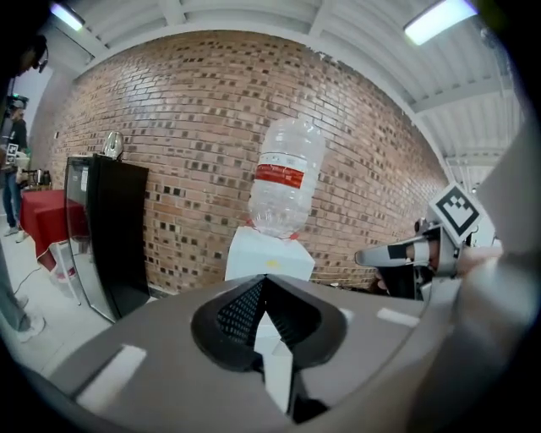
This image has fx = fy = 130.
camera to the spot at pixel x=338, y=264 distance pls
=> 0.960 m
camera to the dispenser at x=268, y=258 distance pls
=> 0.391 m
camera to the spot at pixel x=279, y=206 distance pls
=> 0.413 m
